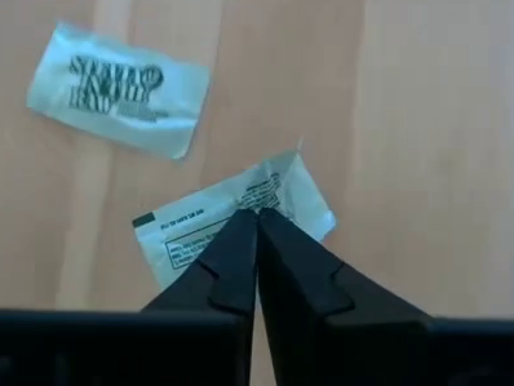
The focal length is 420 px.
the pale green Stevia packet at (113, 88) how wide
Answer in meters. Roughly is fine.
roughly 0.03 m

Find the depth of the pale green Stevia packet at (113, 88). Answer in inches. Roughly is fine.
roughly 6 in

